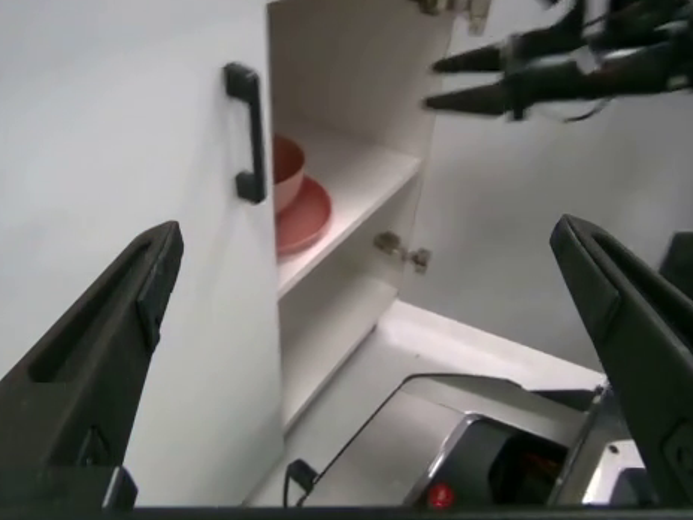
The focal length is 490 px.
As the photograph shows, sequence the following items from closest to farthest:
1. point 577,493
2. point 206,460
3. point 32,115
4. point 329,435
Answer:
point 32,115 < point 577,493 < point 206,460 < point 329,435

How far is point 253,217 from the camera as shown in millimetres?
404

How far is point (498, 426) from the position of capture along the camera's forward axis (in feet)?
2.053

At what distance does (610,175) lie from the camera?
2.186 feet

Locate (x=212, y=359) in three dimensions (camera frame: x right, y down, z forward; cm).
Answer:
(-11.8, 8.8, 42.9)

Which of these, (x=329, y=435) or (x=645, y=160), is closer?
(x=645, y=160)

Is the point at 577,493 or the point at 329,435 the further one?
the point at 329,435

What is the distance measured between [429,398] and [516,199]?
1.060ft

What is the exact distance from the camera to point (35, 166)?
217mm

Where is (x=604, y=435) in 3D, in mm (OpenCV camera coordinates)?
(203, 139, 387)

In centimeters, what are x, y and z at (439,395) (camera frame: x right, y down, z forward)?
(12.4, 18.0, 65.0)

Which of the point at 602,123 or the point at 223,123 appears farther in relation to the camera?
the point at 602,123

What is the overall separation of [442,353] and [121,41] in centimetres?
89.1

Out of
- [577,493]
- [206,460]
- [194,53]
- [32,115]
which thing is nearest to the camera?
[32,115]

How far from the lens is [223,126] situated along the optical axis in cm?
32.1

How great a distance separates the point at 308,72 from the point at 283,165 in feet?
0.772

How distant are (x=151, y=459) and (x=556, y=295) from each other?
2.164ft

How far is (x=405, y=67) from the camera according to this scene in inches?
27.79

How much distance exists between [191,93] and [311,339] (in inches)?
24.03

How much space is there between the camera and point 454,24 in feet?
2.107

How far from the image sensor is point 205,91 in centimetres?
29.3

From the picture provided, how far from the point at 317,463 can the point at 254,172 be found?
1.968 ft

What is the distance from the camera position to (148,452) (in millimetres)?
396
